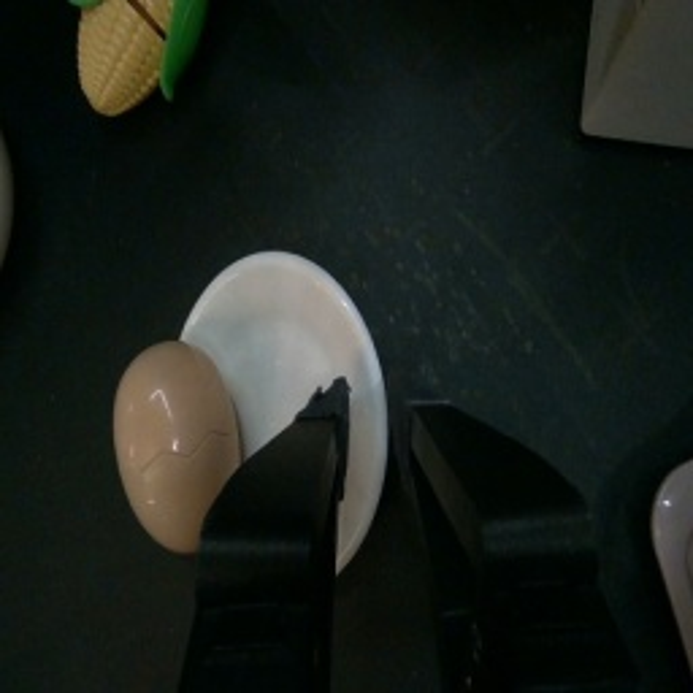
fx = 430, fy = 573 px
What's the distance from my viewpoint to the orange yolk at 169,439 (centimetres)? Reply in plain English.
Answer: The orange yolk at 169,439 appears at a camera distance of 14.3 cm.
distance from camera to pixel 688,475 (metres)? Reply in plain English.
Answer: The distance from the camera to pixel 688,475 is 0.143 m.
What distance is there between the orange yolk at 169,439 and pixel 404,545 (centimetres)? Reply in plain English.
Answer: The direct distance between the orange yolk at 169,439 and pixel 404,545 works out to 9.3 cm.
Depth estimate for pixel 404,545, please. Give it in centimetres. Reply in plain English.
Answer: Seen from the camera, pixel 404,545 lies at a depth of 16.7 cm.
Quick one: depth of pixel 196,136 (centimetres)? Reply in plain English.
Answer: Looking through the camera, pixel 196,136 is about 20.9 cm away.
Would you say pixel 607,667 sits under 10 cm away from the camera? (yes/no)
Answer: Yes.
